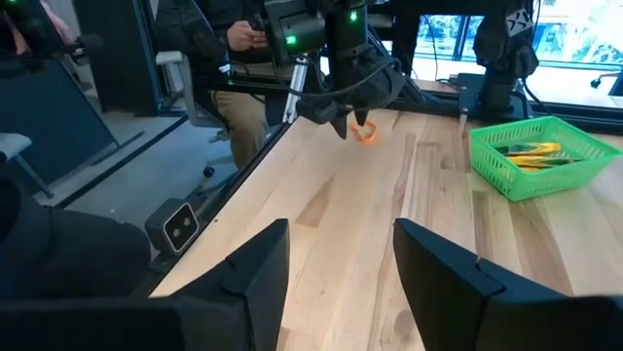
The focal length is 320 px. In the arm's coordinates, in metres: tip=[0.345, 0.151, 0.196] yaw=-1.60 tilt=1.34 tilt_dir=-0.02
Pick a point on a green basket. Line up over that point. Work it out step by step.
Green basket: pixel (522, 184)
Spot straight below the gripper: below the image
Gap right in the image ≈ 0.237 m
Gap up in the image ≈ 0.238 m
Image right, in the arm's axes = (cos(yaw), sin(yaw)) = (cos(-1.60), sin(-1.60)) = (-0.029, -1.000)
Image up, in the arm's axes = (-sin(yaw), cos(yaw)) = (1.000, -0.029)
Move = gap right × image right + gap up × image up = 0.237 × (-0.029, -1.000) + 0.238 × (1.000, -0.029) = (0.231, -0.244) m
Goal = tip + move = (0.345, 0.151) + (0.231, -0.244) = (0.576, -0.093) m
Length of the move = √(0.231² + (-0.244)²) = 0.336 m
Lined up already (within 0.02 m)? 0.336 ≥ 0.02, so no
